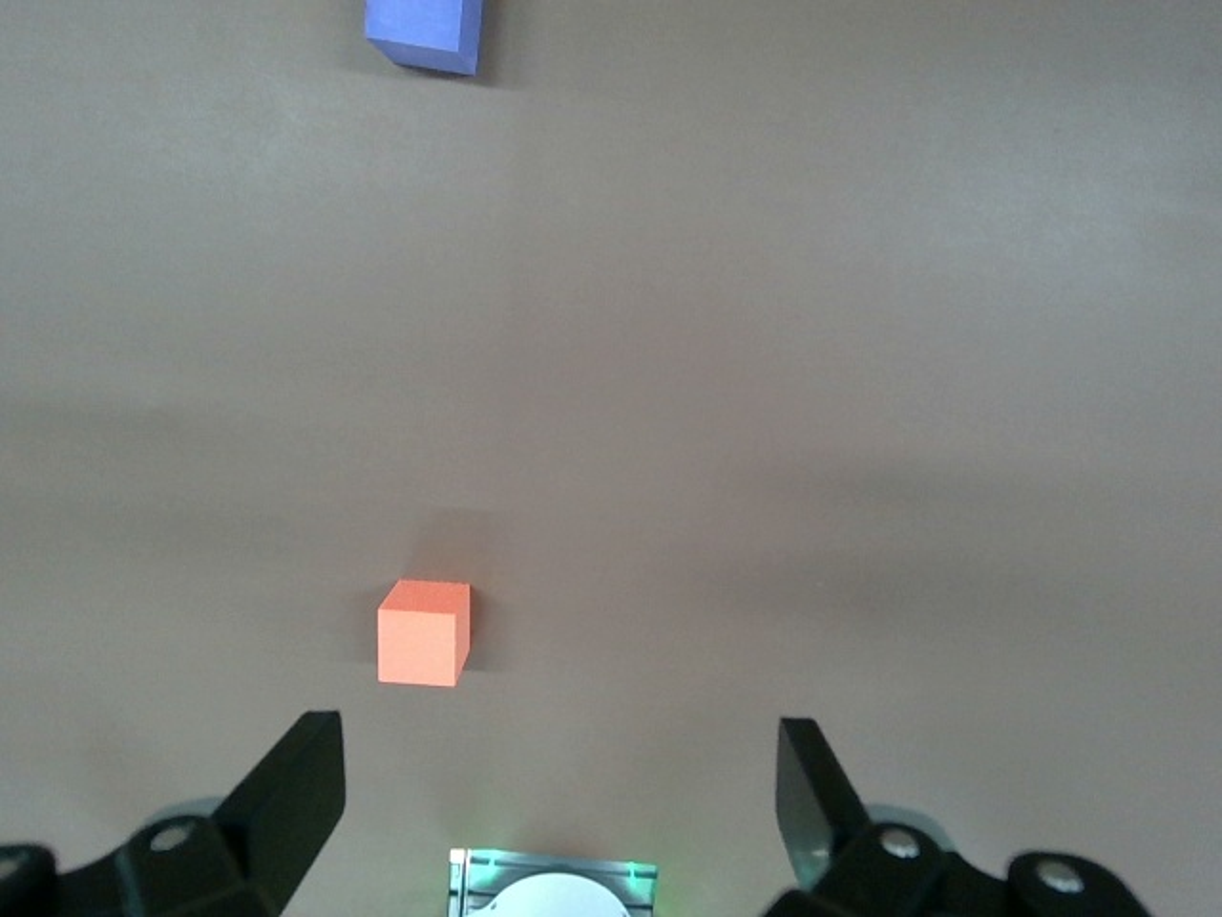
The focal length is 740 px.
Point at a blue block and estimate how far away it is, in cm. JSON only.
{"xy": [417, 33], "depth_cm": 46.0}
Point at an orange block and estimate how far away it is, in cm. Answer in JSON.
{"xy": [422, 616], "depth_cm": 56.5}
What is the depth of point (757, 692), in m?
0.648
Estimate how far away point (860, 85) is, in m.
0.523
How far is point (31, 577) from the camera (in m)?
0.617
